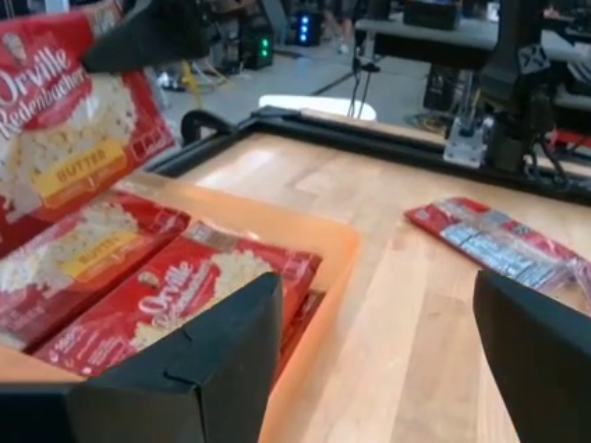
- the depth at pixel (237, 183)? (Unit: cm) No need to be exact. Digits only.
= 53
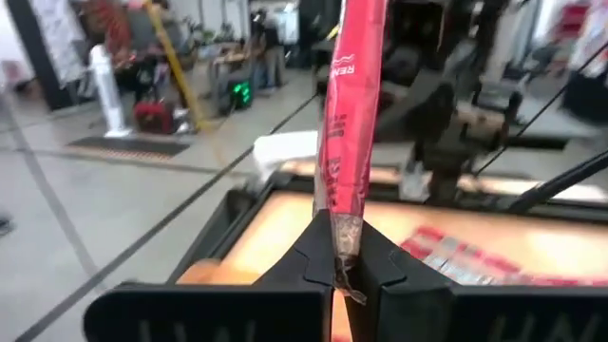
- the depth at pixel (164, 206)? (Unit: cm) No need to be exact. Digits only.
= 230
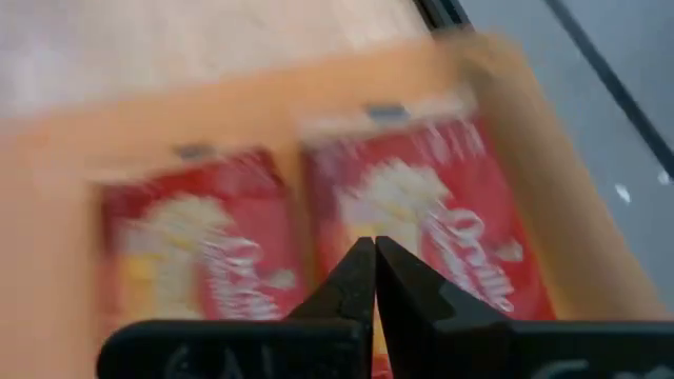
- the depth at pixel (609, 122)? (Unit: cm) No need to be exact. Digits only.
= 126
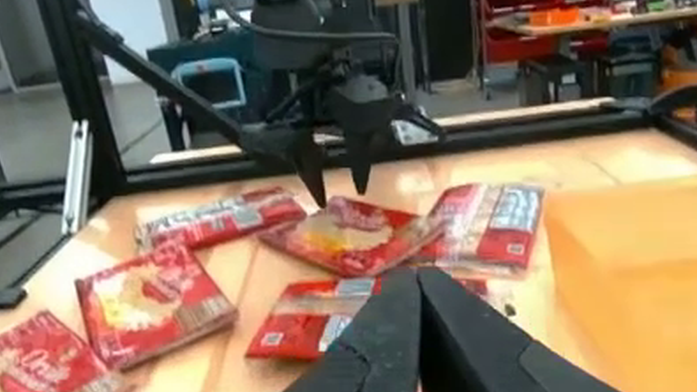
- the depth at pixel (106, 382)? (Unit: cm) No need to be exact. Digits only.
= 36
